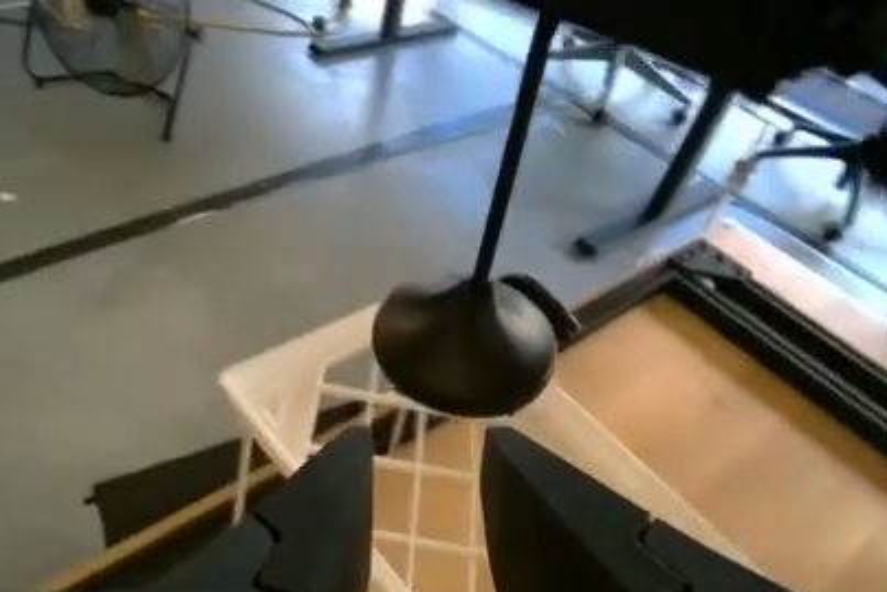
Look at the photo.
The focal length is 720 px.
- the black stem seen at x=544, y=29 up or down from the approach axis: up
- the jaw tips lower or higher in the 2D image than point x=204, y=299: lower
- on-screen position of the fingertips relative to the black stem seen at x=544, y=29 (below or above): below
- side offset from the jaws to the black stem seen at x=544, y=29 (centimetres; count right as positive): +3.7
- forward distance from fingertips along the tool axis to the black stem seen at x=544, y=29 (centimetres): 9.8
